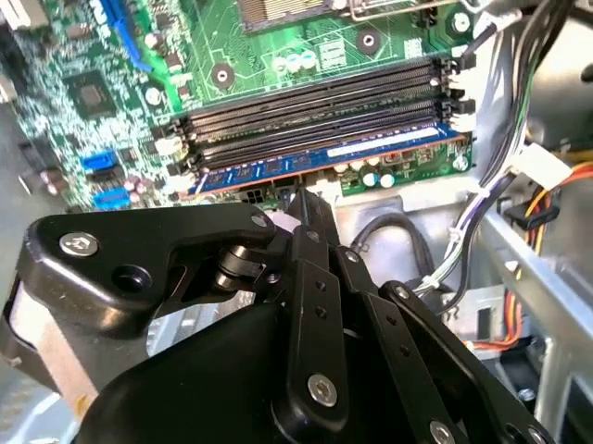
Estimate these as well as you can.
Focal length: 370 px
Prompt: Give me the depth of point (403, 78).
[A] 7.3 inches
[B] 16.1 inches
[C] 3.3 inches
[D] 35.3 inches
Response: A

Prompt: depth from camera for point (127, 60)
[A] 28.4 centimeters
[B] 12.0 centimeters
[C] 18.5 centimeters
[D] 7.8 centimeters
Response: C

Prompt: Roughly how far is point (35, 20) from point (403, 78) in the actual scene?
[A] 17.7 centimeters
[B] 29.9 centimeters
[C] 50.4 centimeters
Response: A

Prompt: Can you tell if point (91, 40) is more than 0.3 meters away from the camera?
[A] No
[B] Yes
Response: A

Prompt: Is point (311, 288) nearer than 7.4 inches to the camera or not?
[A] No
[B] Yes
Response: B

